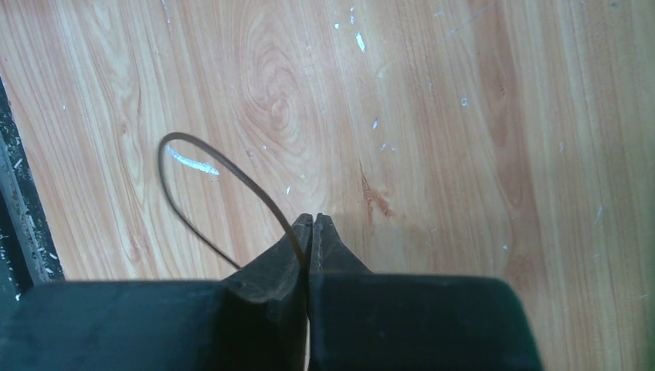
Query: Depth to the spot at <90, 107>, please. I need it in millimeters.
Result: 187 millimeters
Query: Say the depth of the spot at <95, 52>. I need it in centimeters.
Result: 18.1 centimeters
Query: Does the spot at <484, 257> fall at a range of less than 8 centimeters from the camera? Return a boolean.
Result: False
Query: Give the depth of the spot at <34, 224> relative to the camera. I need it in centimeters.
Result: 21.4 centimeters
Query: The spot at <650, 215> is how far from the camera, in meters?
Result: 0.139 meters
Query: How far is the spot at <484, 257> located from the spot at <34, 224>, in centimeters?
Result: 27.1 centimeters
